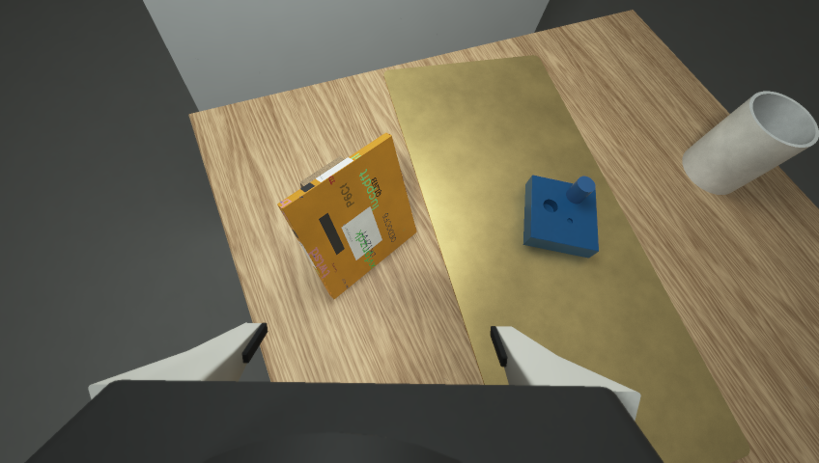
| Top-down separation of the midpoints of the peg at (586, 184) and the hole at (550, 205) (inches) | 1.5 |
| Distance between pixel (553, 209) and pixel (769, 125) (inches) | 12.5 |
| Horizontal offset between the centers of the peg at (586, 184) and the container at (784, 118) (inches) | 9.7 |
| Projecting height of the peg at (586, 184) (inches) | 1.1 |
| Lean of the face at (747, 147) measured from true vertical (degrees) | 0 |
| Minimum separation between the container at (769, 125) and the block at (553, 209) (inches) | 6.7 |
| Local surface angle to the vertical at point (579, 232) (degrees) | 90 |
